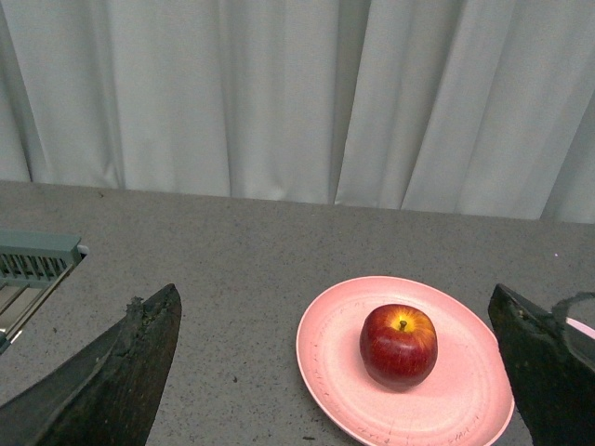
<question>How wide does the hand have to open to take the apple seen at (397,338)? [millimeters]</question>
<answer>about 74 millimeters</answer>
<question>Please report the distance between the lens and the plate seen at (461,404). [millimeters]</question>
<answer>about 373 millimeters</answer>
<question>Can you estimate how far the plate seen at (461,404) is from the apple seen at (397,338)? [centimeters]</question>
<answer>about 10.3 centimeters</answer>
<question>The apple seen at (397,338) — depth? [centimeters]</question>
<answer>about 35.4 centimeters</answer>
